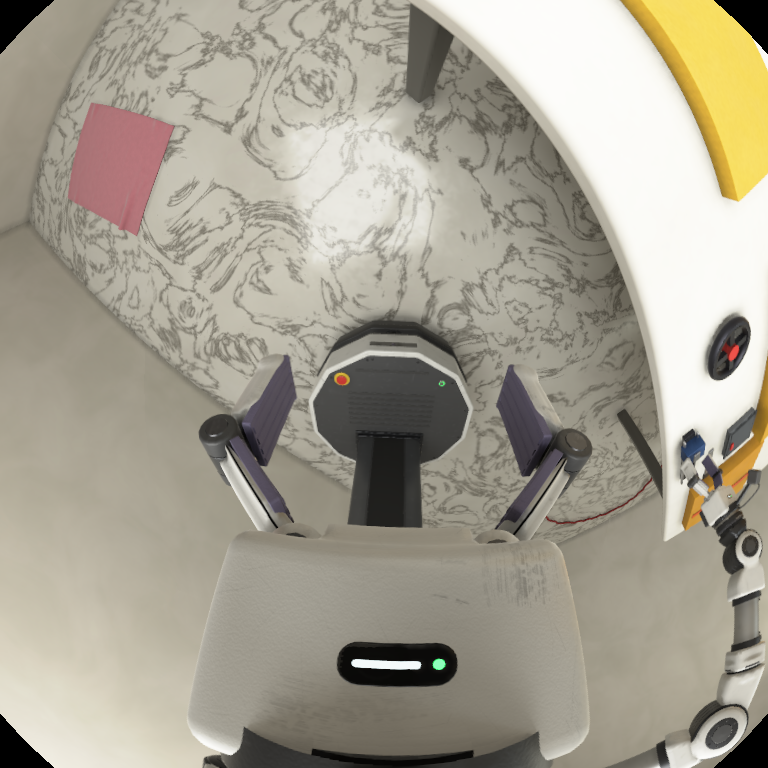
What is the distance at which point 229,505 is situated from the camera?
113.0 cm

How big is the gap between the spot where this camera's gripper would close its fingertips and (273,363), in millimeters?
55

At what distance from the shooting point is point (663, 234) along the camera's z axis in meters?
0.200

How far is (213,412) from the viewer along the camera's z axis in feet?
4.340

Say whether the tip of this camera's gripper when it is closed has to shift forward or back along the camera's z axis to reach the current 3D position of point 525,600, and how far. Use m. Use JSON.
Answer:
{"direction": "back", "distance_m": 0.095}

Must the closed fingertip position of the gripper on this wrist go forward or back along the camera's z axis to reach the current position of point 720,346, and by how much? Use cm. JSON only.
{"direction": "forward", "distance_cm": 10.5}

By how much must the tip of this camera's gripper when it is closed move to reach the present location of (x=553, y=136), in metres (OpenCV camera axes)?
(0.153, -0.230, 0.051)

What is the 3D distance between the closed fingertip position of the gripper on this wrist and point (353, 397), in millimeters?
840

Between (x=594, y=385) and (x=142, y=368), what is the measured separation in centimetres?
211.0

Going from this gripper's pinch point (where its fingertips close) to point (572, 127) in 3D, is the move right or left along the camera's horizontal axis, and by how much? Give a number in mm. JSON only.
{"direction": "right", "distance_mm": 158}

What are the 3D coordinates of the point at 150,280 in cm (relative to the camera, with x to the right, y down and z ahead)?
(-99.2, -44.0, 97.8)

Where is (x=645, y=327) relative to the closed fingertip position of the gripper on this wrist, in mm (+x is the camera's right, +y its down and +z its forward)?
(333, -71, 152)

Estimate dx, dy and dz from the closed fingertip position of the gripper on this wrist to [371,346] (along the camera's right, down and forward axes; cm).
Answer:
(-4.3, -10.7, 74.5)

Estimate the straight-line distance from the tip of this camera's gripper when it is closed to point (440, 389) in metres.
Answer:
0.815

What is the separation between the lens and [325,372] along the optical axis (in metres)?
0.918

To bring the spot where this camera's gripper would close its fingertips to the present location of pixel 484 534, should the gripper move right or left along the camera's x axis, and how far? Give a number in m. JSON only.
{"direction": "right", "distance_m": 0.018}

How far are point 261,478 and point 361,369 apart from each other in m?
0.826

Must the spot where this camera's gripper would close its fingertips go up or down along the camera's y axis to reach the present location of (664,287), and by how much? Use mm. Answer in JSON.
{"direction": "up", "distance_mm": 111}

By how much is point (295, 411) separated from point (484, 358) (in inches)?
34.18

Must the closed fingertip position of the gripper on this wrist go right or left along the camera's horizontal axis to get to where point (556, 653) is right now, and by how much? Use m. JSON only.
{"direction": "right", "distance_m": 0.023}
